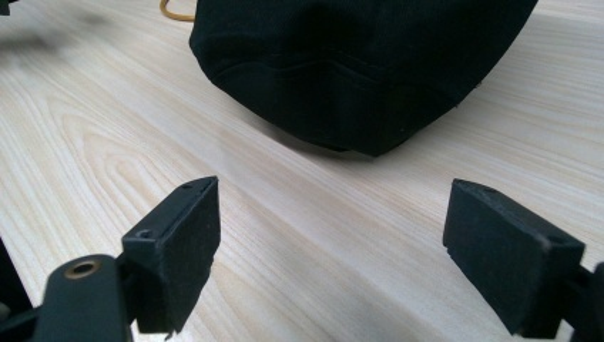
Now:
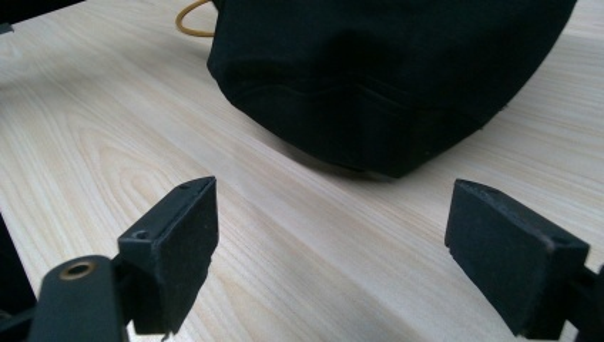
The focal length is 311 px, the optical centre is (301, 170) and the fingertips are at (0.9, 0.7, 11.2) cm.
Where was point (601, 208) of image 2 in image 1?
[577, 185]
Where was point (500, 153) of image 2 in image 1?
[478, 132]
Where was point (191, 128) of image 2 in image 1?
[176, 114]
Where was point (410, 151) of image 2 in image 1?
[388, 130]
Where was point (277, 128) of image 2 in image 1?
[255, 106]
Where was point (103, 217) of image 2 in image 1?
[88, 202]
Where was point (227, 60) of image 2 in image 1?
[205, 38]
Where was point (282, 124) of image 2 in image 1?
[260, 102]
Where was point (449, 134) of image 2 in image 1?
[425, 112]
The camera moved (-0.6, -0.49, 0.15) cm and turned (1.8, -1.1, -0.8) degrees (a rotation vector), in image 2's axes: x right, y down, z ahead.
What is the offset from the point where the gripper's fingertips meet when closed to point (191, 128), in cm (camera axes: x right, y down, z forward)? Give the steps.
Same point in image 1: (176, 114)
Lens distortion: small
With the camera's turn undone = (176, 114) rotated by (-1.8, 1.1, 0.8) degrees = (184, 123)
Disparity in x = 184 - 191 = -7 px, too small to triangulate
Depth ≈ 23.6 cm
Right of the camera = (x - centre x) * depth / focal length = (191 - 301) * 23.6 / 311 = -8.3 cm
Down from the camera = (y - centre y) * depth / focal length = (128 - 170) * 23.6 / 311 = -3.2 cm
Offset = (right, down, depth) - fingertips = (-8.3, -3.2, 23.6) - (0.9, 0.7, 11.2) = (-9.2, -3.9, 12.4) cm
Between the fingers? no
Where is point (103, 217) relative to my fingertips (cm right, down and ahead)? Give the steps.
Same point in image 1: (88, 202)
Lens distortion: small
With the camera's turn undone = (88, 202) rotated by (-1.8, 1.1, 0.8) degrees = (95, 209)
Disparity in x = 95 - 103 = -8 px, too small to triangulate
Depth ≈ 18.6 cm
Right of the camera ≈ -12.0 cm
Down from the camera ≈ 2.8 cm
Offset = (right, down, depth) - fingertips = (-12.0, 2.8, 18.6) - (0.9, 0.7, 11.2) = (-12.9, 2.1, 7.4) cm
Between the fingers? no
